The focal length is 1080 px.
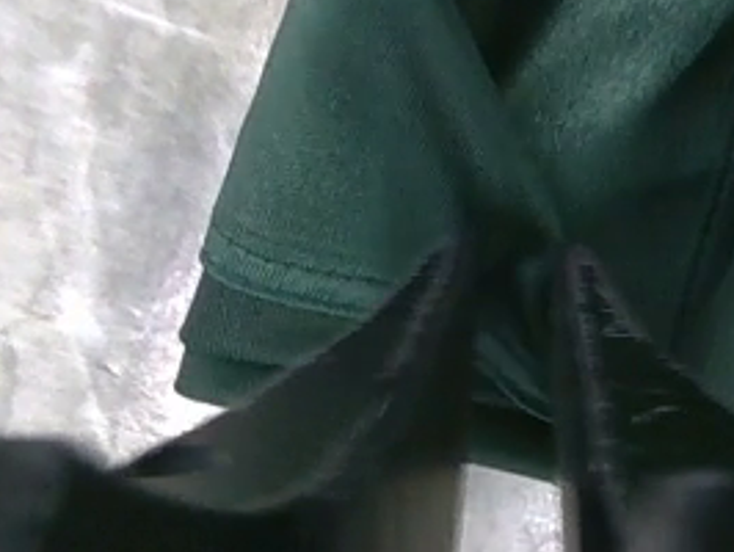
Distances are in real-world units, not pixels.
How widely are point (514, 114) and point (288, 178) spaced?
0.109 feet

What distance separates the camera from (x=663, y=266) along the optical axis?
156 mm

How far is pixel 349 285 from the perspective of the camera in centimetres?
16.1

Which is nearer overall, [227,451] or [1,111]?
[227,451]

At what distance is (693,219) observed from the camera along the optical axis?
153mm

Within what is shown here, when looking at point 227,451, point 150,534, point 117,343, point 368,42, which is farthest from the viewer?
point 117,343

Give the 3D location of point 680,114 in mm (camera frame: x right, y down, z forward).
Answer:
(44, -23, 148)

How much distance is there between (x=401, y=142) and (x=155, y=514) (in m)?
0.10

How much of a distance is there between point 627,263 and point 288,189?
0.05 metres

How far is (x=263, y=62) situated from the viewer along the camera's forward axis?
6.16 inches

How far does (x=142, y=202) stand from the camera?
165 millimetres

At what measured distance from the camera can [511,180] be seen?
15.1 cm

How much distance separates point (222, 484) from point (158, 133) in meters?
0.09

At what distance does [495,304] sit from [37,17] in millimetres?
76

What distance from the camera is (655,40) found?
0.475 feet

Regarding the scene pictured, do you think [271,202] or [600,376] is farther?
[271,202]

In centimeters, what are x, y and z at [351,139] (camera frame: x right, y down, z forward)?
(-0.2, -1.9, 15.4)

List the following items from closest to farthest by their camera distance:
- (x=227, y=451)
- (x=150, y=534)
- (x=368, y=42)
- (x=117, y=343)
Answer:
(x=150, y=534) → (x=227, y=451) → (x=368, y=42) → (x=117, y=343)

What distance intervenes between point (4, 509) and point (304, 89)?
11.3cm

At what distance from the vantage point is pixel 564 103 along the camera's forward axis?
0.488ft

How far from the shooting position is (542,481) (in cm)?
17.2

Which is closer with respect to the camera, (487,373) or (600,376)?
(600,376)

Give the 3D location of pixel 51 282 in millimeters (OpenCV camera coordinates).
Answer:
(-46, 0, 170)
